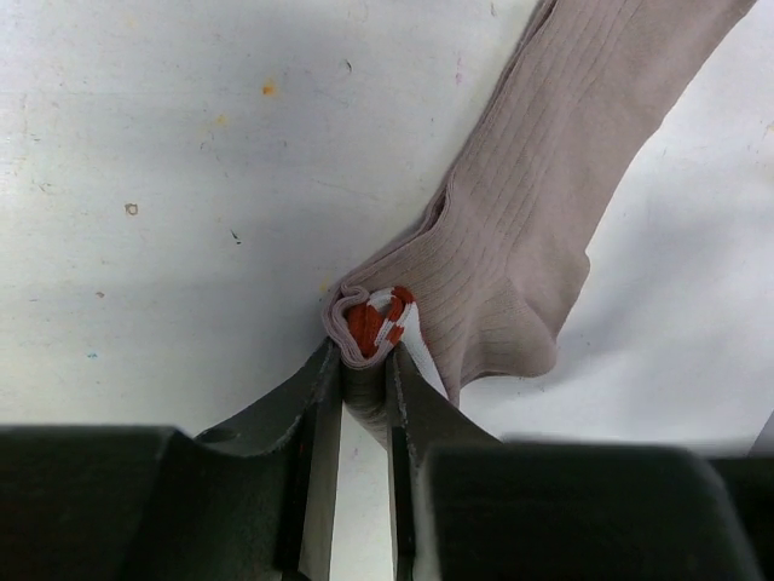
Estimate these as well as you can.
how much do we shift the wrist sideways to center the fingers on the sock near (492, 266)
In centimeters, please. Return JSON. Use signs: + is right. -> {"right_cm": 4.6}
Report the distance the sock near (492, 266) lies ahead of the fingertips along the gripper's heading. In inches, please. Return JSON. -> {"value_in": 1.6}
